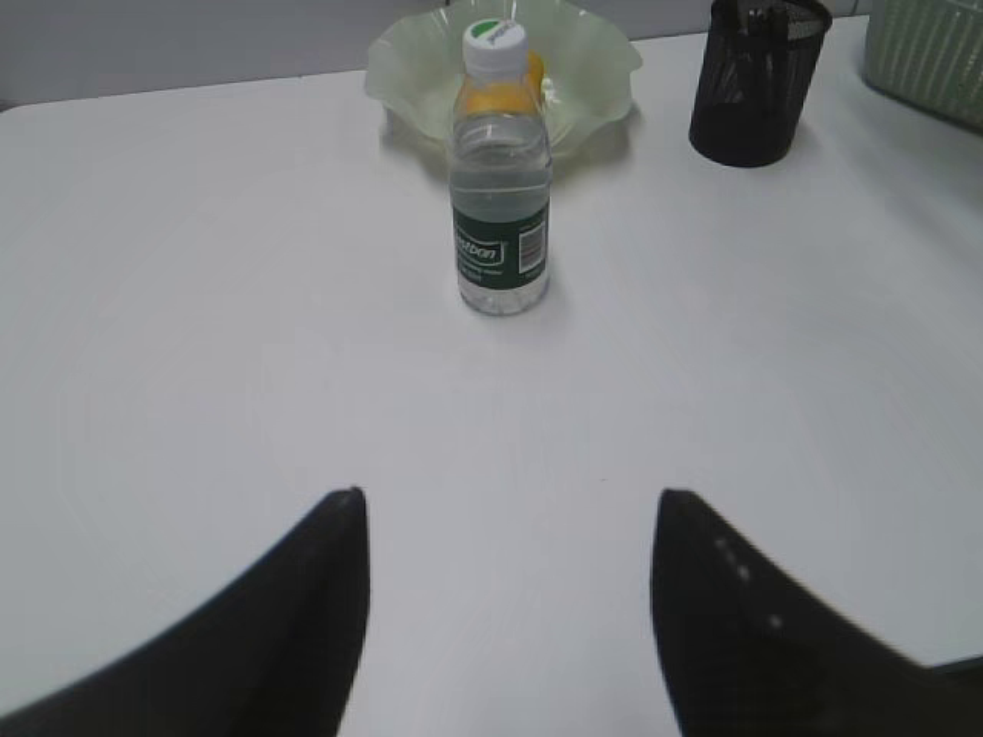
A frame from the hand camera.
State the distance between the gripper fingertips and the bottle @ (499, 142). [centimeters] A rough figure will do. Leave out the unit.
31
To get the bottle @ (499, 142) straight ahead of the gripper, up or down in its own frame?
up
